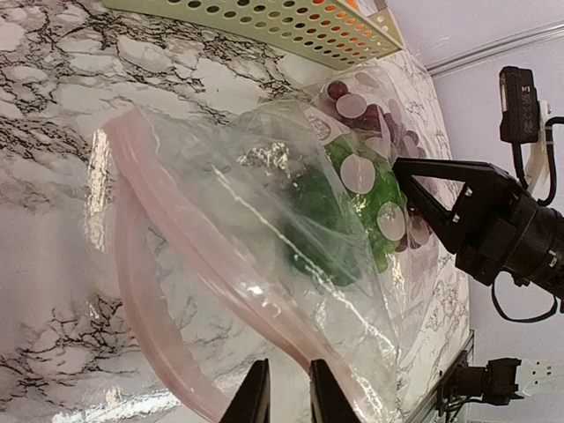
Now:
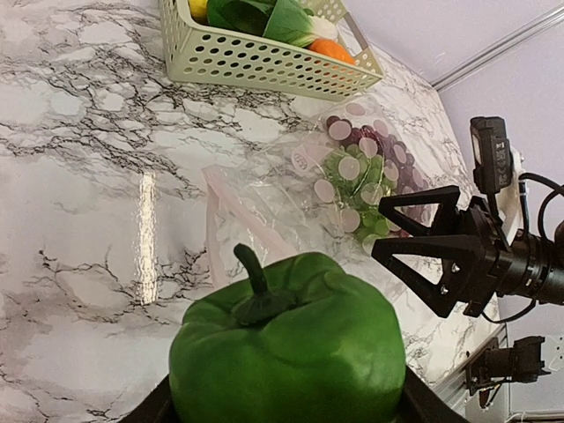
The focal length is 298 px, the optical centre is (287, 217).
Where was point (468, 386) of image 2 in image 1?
[438, 407]
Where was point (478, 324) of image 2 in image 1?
[453, 339]
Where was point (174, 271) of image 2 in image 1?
[81, 331]
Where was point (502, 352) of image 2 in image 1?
[475, 372]
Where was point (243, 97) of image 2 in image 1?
[213, 43]
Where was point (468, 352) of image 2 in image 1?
[441, 372]
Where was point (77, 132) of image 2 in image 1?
out of view
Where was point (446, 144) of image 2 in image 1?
[438, 136]
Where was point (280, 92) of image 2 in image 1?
[266, 45]
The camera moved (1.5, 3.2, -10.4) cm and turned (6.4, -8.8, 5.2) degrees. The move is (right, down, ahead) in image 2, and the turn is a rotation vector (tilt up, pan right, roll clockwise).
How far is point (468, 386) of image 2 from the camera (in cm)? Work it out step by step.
In image 1: (438, 407)
Lens distortion: too large to triangulate
Depth ~ 42.4 cm
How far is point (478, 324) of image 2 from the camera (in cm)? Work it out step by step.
In image 1: (453, 339)
Lens distortion: too large to triangulate
Depth ~ 51.0 cm
